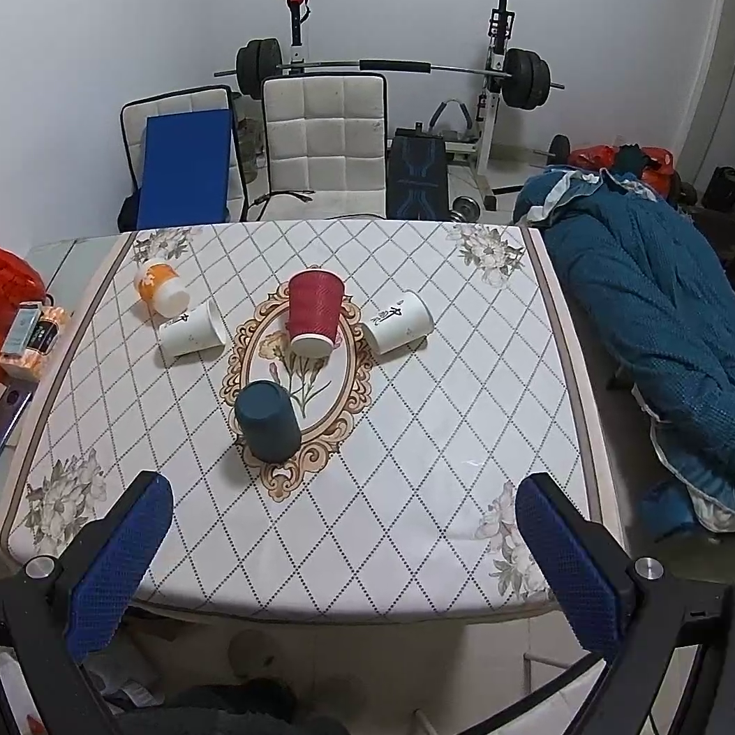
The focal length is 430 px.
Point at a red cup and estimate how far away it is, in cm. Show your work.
Pixel: (316, 291)
Edge pixels: (313, 357), (317, 269)
Apparent size = √((317 − 313)² + (357 − 269)²) = 88 px
Real size ≈ 13.3 cm
Depth = focal length × real size / apparent size = 430 × 13.3 / 88 = 65.0 cm
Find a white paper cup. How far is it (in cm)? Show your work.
Pixel: (405, 319)
Edge pixels: (365, 337), (427, 309)
Apparent size = √((427 − 365)² + (337 − 309)²) = 68 px
Real size ≈ 10.0 cm
Depth = focal length × real size / apparent size = 430 × 10.0 / 68 = 63.2 cm
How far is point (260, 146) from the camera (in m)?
2.33
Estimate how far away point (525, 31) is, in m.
1.71
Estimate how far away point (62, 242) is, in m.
0.89
